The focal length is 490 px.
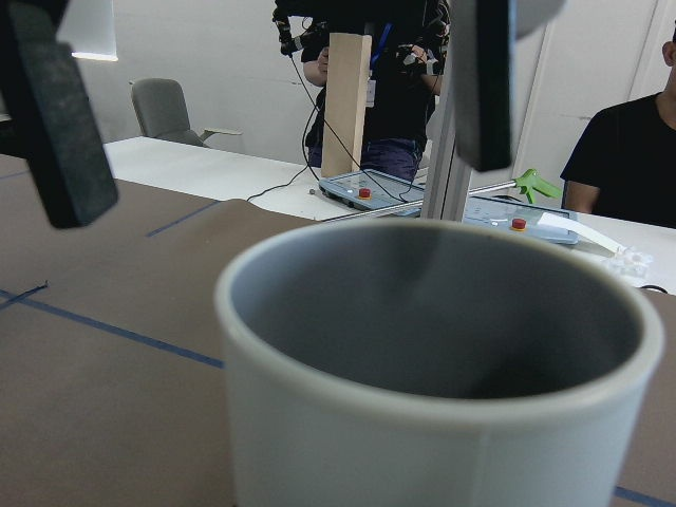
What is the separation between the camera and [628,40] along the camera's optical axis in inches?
83.79

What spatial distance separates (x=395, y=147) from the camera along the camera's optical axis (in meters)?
1.599

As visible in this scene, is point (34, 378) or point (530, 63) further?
point (530, 63)

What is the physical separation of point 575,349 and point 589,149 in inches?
59.93

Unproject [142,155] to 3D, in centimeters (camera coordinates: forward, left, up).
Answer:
(150.7, 60.8, 29.6)

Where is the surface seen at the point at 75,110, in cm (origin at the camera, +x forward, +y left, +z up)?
(11.4, 6.2, 3.3)

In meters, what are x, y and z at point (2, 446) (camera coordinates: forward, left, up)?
(0.355, 0.246, -0.142)

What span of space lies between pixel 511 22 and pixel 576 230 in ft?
3.518

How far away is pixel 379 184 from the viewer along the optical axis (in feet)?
4.274

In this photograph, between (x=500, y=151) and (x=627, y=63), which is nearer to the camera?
(x=500, y=151)

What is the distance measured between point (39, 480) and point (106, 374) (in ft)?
0.373

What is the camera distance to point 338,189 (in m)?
1.241

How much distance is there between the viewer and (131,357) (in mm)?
460

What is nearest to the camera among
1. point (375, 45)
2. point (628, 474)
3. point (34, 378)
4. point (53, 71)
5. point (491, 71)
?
point (53, 71)

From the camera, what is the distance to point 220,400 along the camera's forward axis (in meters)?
0.418

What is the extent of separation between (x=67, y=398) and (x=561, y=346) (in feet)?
1.351

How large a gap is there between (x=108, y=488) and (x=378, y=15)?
1212 millimetres

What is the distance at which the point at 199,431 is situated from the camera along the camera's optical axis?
384 mm

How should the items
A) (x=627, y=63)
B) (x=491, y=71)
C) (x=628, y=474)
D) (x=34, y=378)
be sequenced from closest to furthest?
(x=491, y=71) → (x=628, y=474) → (x=34, y=378) → (x=627, y=63)

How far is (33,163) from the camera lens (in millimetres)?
111

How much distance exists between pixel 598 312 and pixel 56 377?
0.452 metres

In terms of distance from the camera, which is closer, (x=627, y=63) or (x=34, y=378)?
(x=34, y=378)

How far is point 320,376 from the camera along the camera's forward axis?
0.075m
